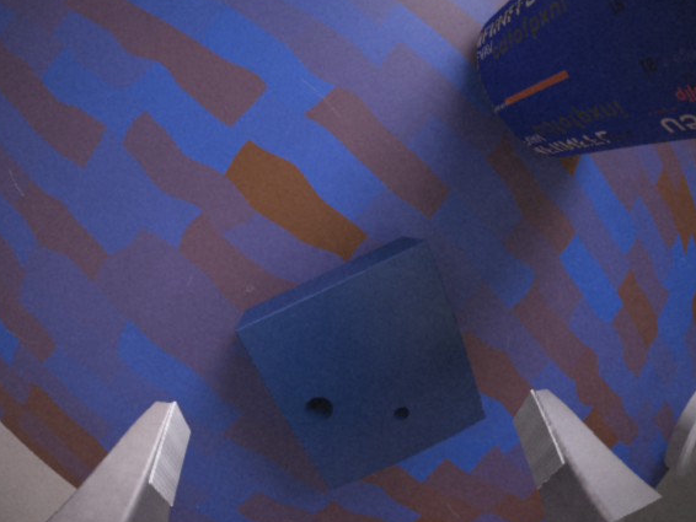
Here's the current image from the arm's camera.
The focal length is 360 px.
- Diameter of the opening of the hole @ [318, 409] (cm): 1.0
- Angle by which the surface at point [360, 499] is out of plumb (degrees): 90
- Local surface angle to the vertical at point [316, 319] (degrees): 90
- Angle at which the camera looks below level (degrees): 79
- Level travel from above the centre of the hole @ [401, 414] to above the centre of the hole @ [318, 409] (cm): 3.0
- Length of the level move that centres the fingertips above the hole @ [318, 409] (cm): 1.2
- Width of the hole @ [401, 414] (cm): 0.6
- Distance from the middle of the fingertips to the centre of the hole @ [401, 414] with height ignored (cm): 2.2
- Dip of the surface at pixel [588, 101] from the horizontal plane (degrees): 90
